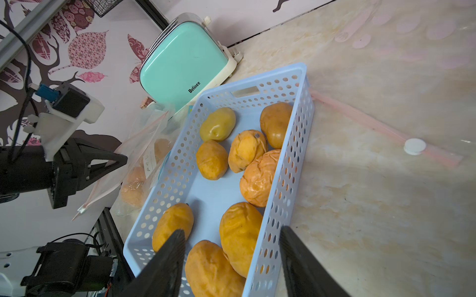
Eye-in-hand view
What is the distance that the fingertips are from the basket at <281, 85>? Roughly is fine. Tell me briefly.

It's 233 mm.

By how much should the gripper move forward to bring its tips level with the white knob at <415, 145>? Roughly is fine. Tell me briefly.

About 103 mm.

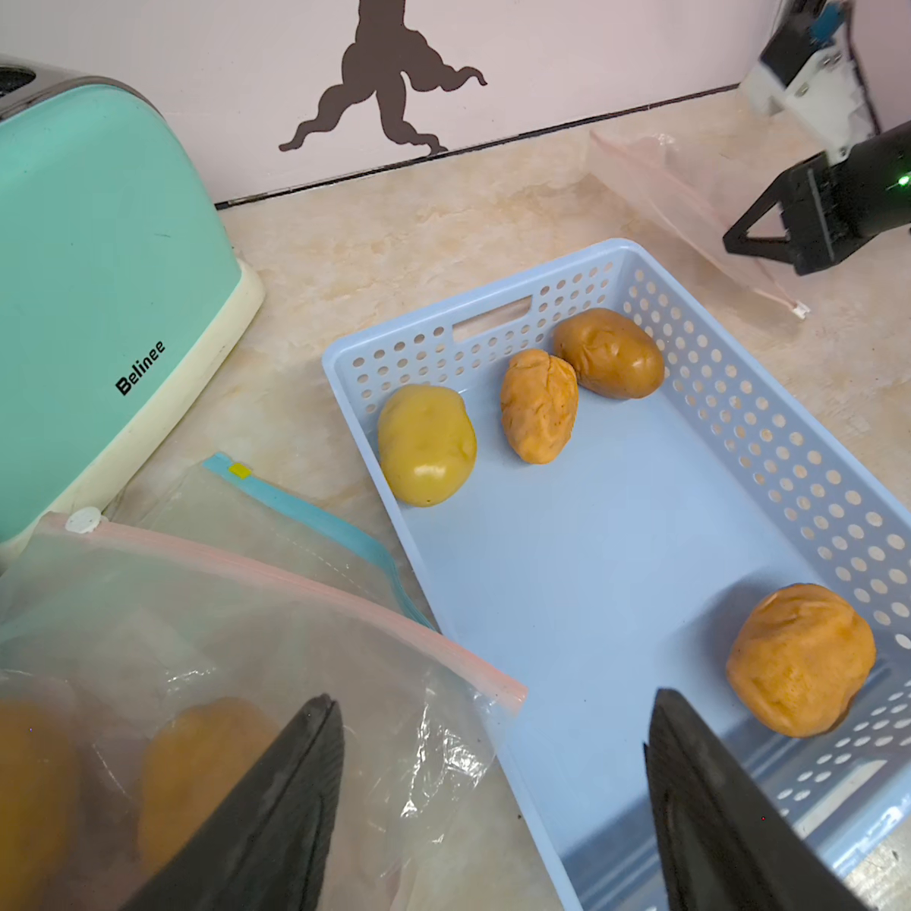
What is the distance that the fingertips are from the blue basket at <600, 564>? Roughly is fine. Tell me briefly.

It's 260 mm.

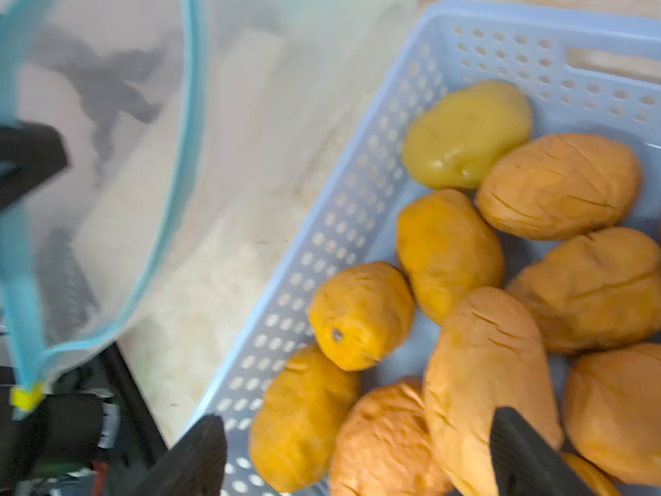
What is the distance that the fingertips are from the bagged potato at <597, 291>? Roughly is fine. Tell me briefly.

It's 151 mm.

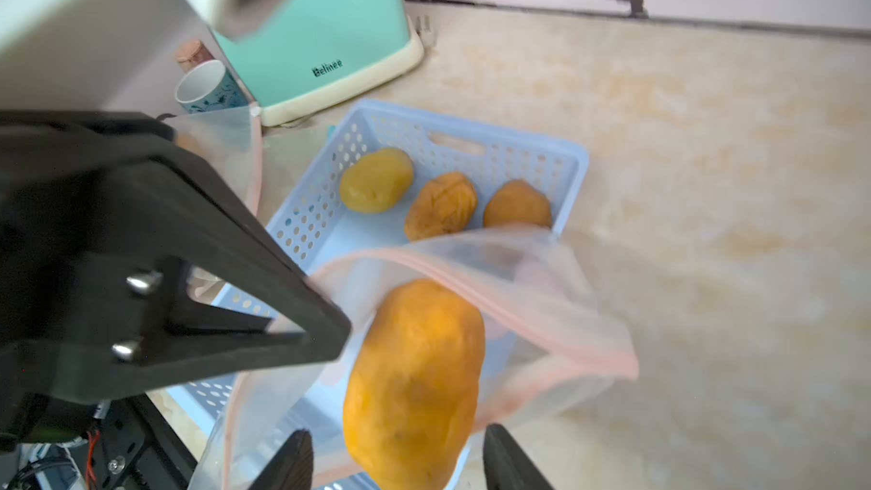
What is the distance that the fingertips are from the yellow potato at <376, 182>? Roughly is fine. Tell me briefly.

It's 300 mm.

